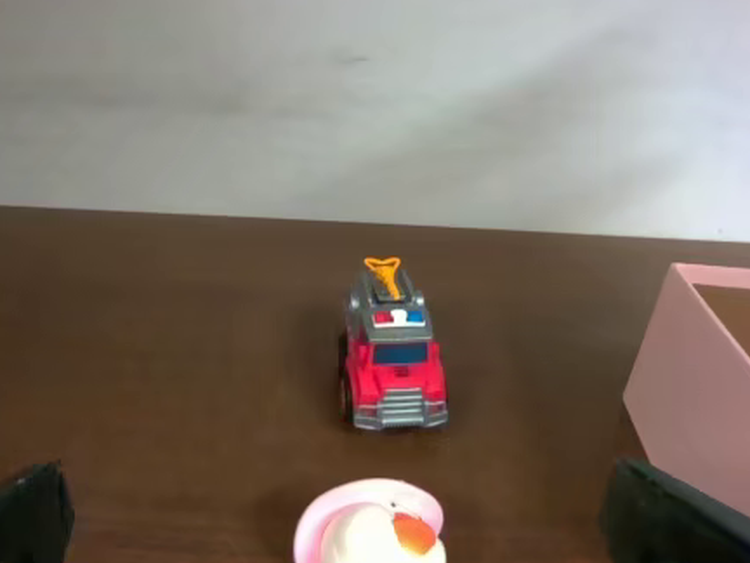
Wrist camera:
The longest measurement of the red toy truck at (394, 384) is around 4.4 in.
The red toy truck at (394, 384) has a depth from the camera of 13.2 in.
